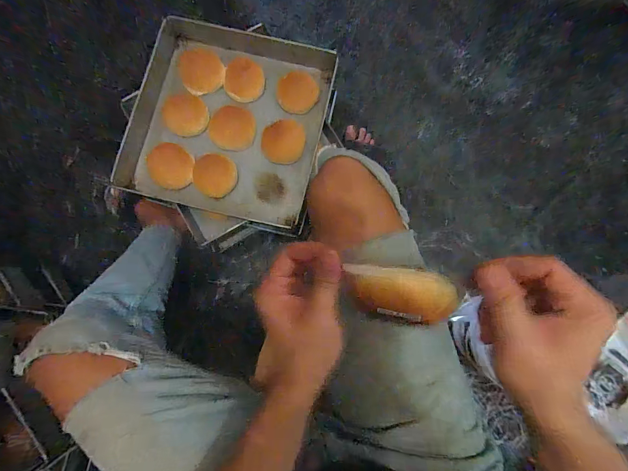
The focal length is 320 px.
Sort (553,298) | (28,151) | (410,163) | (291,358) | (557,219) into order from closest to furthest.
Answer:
(553,298), (291,358), (28,151), (557,219), (410,163)

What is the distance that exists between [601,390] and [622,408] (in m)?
0.04

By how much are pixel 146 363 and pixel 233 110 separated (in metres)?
0.57

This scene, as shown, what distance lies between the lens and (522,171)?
34.24 inches

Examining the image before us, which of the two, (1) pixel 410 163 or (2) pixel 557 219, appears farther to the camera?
(1) pixel 410 163

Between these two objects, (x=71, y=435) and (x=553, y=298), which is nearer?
(x=553, y=298)

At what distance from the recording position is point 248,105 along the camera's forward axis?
769mm

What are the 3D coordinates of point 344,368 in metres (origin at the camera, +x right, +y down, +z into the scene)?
(0.036, 0.157, 0.381)

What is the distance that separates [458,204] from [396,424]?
0.70 m

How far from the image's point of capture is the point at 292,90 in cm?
75.5

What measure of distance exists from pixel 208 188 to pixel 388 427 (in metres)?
0.59

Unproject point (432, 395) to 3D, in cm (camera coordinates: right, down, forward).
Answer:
(13.8, 18.7, 37.4)

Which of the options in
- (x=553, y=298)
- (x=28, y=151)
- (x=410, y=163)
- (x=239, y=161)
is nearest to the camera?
(x=553, y=298)

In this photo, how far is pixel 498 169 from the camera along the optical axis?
89.0 centimetres

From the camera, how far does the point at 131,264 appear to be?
2.111 feet

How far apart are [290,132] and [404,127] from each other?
0.42 m

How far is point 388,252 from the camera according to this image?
0.39 metres

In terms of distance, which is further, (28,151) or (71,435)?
(28,151)

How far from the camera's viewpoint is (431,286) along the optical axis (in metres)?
0.27

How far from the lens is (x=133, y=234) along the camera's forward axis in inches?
30.70

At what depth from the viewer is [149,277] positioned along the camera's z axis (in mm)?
621

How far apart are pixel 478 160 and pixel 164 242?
2.786 ft

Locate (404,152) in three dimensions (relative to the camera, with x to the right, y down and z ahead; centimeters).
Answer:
(27.5, -25.1, 97.2)
